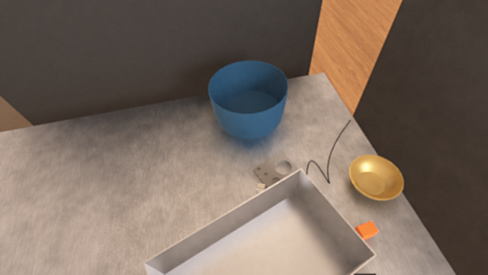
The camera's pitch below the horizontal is 52 deg.
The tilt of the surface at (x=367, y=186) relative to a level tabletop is 0 deg.
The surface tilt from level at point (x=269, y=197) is 90 deg.
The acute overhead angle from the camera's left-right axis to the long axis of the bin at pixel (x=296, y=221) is 31 deg.
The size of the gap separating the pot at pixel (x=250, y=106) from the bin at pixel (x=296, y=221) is 19.3 cm.
